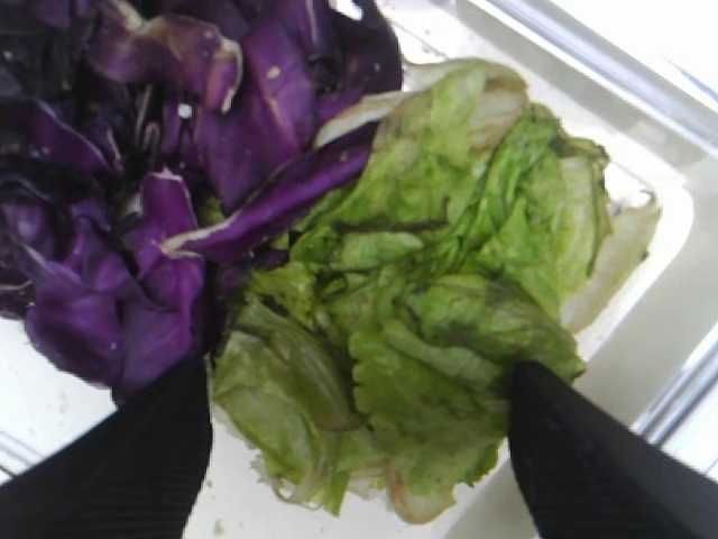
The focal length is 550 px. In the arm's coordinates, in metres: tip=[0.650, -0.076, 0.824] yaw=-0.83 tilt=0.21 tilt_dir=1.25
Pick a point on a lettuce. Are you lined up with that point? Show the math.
Lettuce: pixel (448, 303)
Where the gripper would land: (362, 399)
Error right in the image ~ 0.019 m
Error up in the image ~ 0.023 m
Image right, in the arm's axes = (cos(yaw), sin(yaw)) = (cos(-0.83), sin(-0.83)) = (0.675, -0.738)
Image up, in the arm's axes = (-sin(yaw), cos(yaw)) = (0.738, 0.675)
Move = error right * image right + error up * image up = 0.019 * (0.675, -0.738) + 0.023 * (0.738, 0.675) = (0.030, 0.002) m
Target = tip + move = (0.650, -0.076) + (0.030, 0.002) = (0.680, -0.074) m
Distance to move = sqrt(0.030**2 + 0.002**2) = 0.030 m
Lined up (within 0.02 m)? 0.030 >= 0.02, so no
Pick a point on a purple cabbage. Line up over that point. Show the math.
Purple cabbage: pixel (125, 168)
Where the gripper would land: (362, 399)
Error right in the image ~ -0.057 m
Error up in the image ~ 0.050 m
Image right, in the arm's axes = (cos(yaw), sin(yaw)) = (cos(-0.83), sin(-0.83)) = (0.675, -0.738)
Image up, in the arm's axes = (-sin(yaw), cos(yaw)) = (0.738, 0.675)
Move = error right * image right + error up * image up = -0.057 * (0.675, -0.738) + 0.050 * (0.738, 0.675) = (-0.002, 0.076) m
Target = tip + move = (0.650, -0.076) + (-0.002, 0.076) = (0.648, 0.000) m
Distance to move = sqrt((-0.002)**2 + 0.076**2) = 0.076 m
Already lined up (within 0.02 m)? 0.076 >= 0.02, so no
